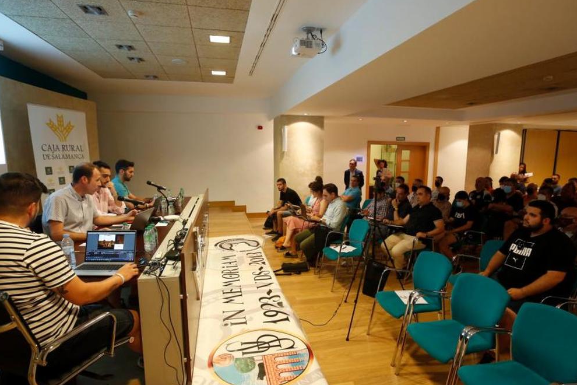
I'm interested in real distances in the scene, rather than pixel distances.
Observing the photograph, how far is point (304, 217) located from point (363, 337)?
2.69 metres

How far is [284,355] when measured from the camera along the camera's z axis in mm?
2630

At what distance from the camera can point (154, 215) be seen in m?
4.19

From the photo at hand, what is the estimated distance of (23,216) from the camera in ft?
5.51

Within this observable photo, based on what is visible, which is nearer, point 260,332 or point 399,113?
point 260,332

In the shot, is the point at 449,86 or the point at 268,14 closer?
the point at 268,14

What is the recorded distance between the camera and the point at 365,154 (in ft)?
32.4

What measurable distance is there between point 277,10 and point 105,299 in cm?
299

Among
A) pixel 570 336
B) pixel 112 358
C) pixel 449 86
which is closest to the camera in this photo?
pixel 570 336

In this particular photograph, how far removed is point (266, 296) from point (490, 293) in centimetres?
235

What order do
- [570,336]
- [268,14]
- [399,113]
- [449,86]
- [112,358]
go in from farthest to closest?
[399,113], [449,86], [268,14], [112,358], [570,336]

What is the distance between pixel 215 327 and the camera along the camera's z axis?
307 cm

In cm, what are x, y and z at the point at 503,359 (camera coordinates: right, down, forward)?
(174, 135, 250)

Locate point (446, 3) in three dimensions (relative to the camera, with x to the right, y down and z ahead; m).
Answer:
(0.93, -1.11, 1.93)

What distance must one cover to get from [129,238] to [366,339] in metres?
2.24

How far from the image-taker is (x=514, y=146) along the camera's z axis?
9359 millimetres

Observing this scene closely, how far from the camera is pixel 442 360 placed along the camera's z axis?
198 cm

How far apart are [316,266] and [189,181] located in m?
5.04

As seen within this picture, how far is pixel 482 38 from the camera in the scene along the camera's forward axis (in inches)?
91.0

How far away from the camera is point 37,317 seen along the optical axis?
62.6 inches

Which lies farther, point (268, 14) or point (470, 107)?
point (470, 107)

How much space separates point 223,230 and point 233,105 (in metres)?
3.30

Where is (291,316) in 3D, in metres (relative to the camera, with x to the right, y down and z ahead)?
(0.04, 1.28, 3.28)
